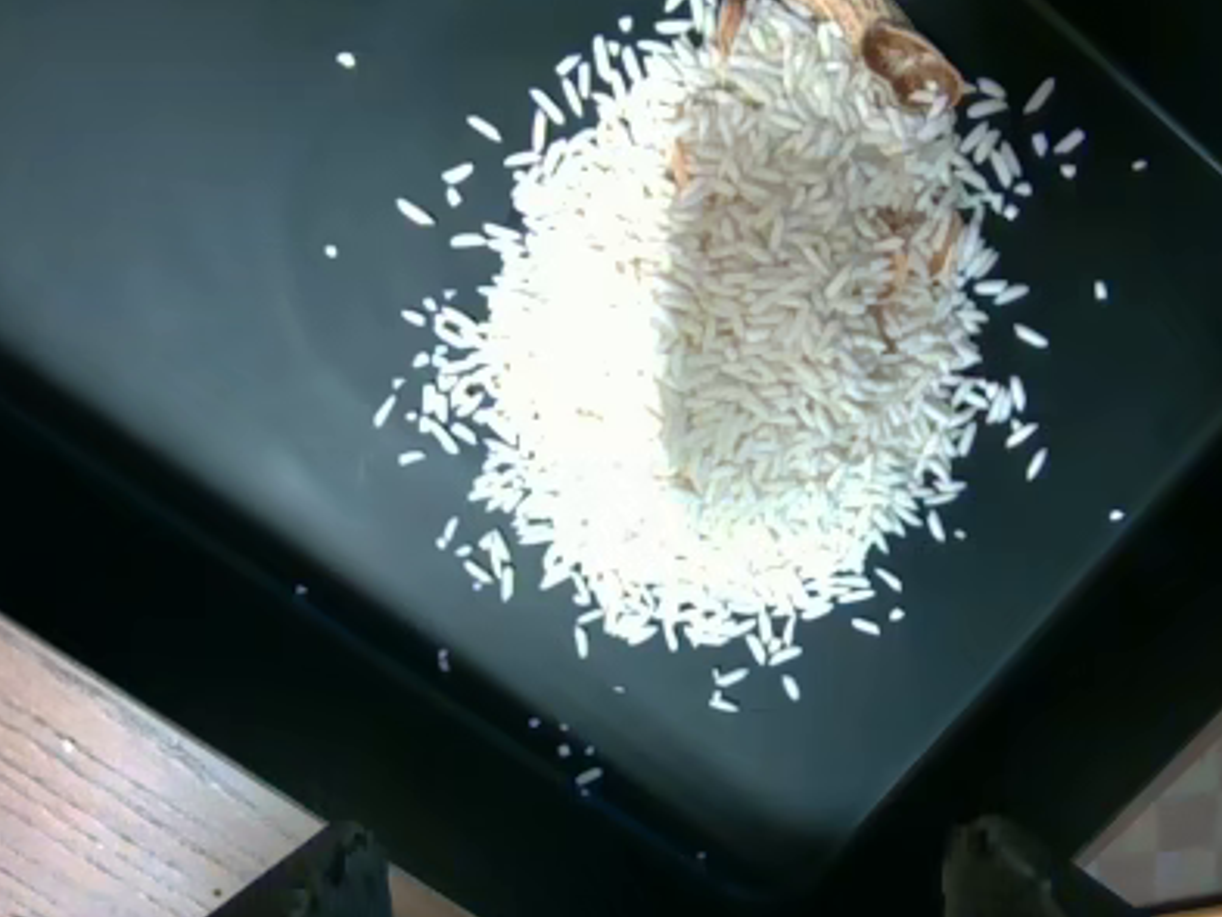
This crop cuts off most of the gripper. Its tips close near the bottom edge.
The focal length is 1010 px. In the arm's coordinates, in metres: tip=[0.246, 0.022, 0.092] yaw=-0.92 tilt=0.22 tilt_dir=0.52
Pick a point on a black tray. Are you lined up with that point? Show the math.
Black tray: at (41, 160)
Where the gripper would land: (641, 570)
Offset right in the picture ≈ -0.106 m
Offset up in the picture ≈ 0.074 m
Picture right, in the arm's axes = (cos(yaw), sin(yaw)) = (cos(-0.92), sin(-0.92)) = (0.606, -0.796)
Picture up, in the arm's axes = (-sin(yaw), cos(yaw)) = (0.796, 0.606)
Move = offset right × picture right + offset up × picture up = -0.106 × (0.606, -0.796) + 0.074 × (0.796, 0.606) = (-0.005, 0.129) m
Goal = tip + move = (0.246, 0.022) + (-0.005, 0.129) = (0.241, 0.151) m
Distance to move = √((-0.005)² + 0.129²) = 0.129 m
Lined up (within 0.02 m)? 0.129 ≥ 0.02, so no
